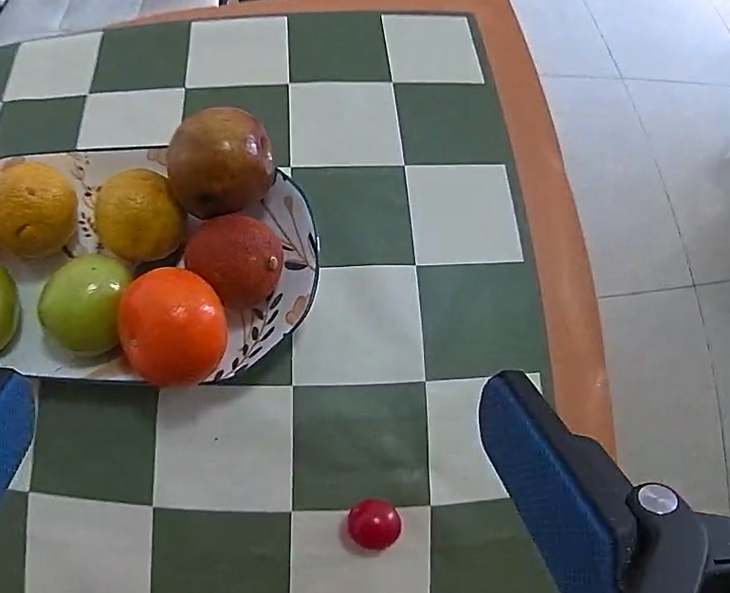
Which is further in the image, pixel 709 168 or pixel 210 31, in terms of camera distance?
pixel 709 168

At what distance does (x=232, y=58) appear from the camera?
1.394 ft

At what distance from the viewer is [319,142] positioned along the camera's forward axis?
40.5cm

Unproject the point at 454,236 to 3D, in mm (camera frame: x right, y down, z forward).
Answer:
(60, -39, 389)

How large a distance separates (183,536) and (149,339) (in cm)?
12.4

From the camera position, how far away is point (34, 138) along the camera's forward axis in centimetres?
38.6

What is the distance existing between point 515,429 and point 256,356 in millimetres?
231

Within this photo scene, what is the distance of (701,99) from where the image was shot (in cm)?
143.2

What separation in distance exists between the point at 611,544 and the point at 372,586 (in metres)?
0.271

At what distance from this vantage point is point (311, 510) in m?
0.323

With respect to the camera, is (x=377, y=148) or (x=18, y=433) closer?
(x=18, y=433)

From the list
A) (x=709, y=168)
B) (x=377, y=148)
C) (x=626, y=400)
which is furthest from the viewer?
(x=709, y=168)

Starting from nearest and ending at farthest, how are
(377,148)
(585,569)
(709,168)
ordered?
1. (585,569)
2. (377,148)
3. (709,168)

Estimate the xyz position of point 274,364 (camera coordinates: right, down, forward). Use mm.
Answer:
(-54, 41, 349)

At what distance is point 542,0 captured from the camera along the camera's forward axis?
150.2cm

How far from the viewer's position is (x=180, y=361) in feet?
0.921

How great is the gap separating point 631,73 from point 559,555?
1.658m

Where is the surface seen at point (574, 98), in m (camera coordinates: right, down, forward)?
(0.558, -0.483, 1.377)

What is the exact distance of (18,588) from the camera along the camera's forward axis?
0.925ft

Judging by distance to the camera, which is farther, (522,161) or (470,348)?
(522,161)

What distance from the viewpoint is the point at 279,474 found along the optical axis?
0.328 meters

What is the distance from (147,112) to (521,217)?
286 millimetres

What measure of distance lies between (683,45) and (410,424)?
1.725m
